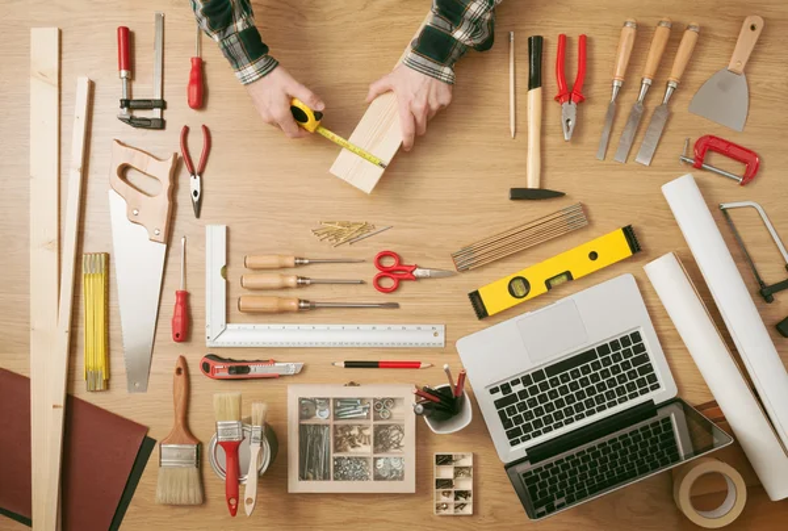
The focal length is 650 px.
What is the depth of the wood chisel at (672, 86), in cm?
142.6
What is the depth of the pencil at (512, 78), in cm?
142.9
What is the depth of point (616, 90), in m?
1.413
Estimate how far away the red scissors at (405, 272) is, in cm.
141.3
